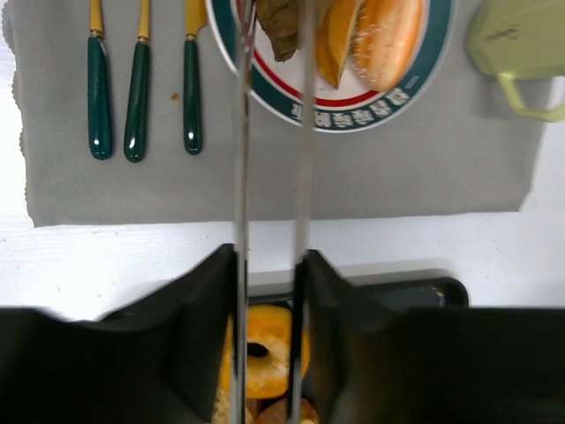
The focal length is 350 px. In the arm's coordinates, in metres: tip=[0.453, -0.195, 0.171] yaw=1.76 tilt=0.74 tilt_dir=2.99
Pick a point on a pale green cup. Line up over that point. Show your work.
Pale green cup: pixel (521, 52)
Going straight down, the gripper lands at: (224, 203)
Offset right in the image ~ 0.220 m
Offset up in the image ~ 0.120 m
Image right, in the arm's axes = (cos(yaw), sin(yaw)) = (cos(1.76), sin(1.76)) = (-0.188, 0.982)
Image up, in the arm's axes = (-sin(yaw), cos(yaw)) = (-0.982, -0.188)
Move = offset right * image right + offset up * image up = 0.220 * (-0.188, 0.982) + 0.120 * (-0.982, -0.188) = (-0.159, 0.193) m
Goal = tip + move = (0.453, -0.195) + (-0.159, 0.193) = (0.294, -0.002) m
Length of the move = sqrt((-0.159)**2 + 0.193**2) = 0.250 m
Lined up already (within 0.02 m)? 0.250 >= 0.02, so no
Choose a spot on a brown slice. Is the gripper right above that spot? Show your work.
Brown slice: pixel (282, 30)
Going straight down, the gripper lands at: (224, 203)
Offset right in the image ~ 0.038 m
Offset up in the image ~ 0.126 m
Image right, in the arm's axes = (cos(yaw), sin(yaw)) = (cos(1.76), sin(1.76)) = (-0.188, 0.982)
Image up, in the arm's axes = (-sin(yaw), cos(yaw)) = (-0.982, -0.188)
Move = offset right * image right + offset up * image up = 0.038 * (-0.188, 0.982) + 0.126 * (-0.982, -0.188) = (-0.131, 0.014) m
Goal = tip + move = (0.453, -0.195) + (-0.131, 0.014) = (0.322, -0.181) m
Length of the move = sqrt((-0.131)**2 + 0.014**2) = 0.132 m
Lined up (within 0.02 m)? 0.132 >= 0.02, so no
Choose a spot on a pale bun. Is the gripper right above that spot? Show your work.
Pale bun: pixel (387, 35)
Going straight down, the gripper lands at: (224, 203)
Offset right in the image ~ 0.117 m
Offset up in the image ~ 0.128 m
Image right, in the arm's axes = (cos(yaw), sin(yaw)) = (cos(1.76), sin(1.76)) = (-0.188, 0.982)
Image up, in the arm's axes = (-sin(yaw), cos(yaw)) = (-0.982, -0.188)
Move = offset right * image right + offset up * image up = 0.117 * (-0.188, 0.982) + 0.128 * (-0.982, -0.188) = (-0.148, 0.091) m
Goal = tip + move = (0.453, -0.195) + (-0.148, 0.091) = (0.305, -0.104) m
Length of the move = sqrt((-0.148)**2 + 0.091**2) = 0.174 m
Lined up (within 0.02 m)? 0.174 >= 0.02, so no
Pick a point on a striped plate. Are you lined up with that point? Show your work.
Striped plate: pixel (352, 116)
Going straight down, the gripper lands at: (224, 203)
Offset right in the image ~ 0.103 m
Offset up in the image ~ 0.072 m
Image right, in the arm's axes = (cos(yaw), sin(yaw)) = (cos(1.76), sin(1.76)) = (-0.188, 0.982)
Image up, in the arm's axes = (-sin(yaw), cos(yaw)) = (-0.982, -0.188)
Move = offset right * image right + offset up * image up = 0.103 * (-0.188, 0.982) + 0.072 * (-0.982, -0.188) = (-0.090, 0.088) m
Goal = tip + move = (0.453, -0.195) + (-0.090, 0.088) = (0.363, -0.107) m
Length of the move = sqrt((-0.090)**2 + 0.088**2) = 0.126 m
Lined up (within 0.02 m)? 0.126 >= 0.02, so no
